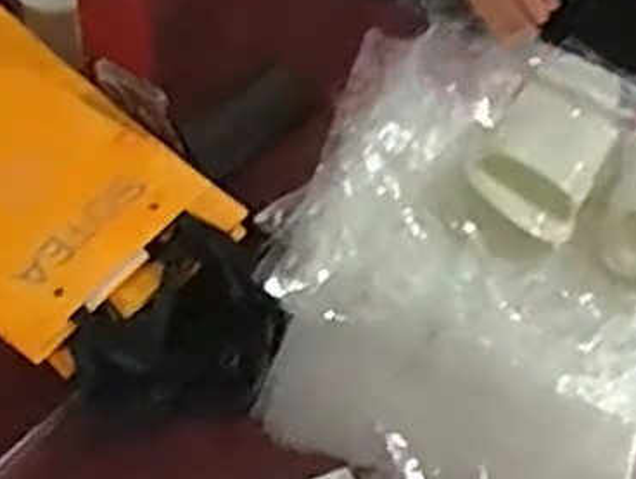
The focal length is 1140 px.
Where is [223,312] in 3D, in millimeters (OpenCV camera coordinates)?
(-76, 59, 923)

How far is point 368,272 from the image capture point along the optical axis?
95.5 cm

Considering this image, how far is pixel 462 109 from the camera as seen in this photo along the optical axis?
107.0 centimetres

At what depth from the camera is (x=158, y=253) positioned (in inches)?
35.71

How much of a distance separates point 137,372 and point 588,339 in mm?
354

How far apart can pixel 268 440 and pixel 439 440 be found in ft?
0.44

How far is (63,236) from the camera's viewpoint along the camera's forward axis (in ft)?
2.86

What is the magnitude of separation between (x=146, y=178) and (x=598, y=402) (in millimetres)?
392

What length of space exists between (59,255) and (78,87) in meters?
0.19

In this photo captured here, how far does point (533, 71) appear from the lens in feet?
3.71

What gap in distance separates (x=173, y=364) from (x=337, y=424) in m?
0.14

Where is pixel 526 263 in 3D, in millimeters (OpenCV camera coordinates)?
(175, 21, 969)

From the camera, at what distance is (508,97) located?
1.12 m

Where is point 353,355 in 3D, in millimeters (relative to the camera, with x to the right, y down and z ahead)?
(28, 93, 914)

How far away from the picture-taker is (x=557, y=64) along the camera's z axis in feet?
3.76

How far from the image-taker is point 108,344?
891mm

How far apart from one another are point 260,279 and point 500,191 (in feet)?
0.73

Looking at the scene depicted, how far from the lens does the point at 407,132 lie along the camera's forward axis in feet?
3.35
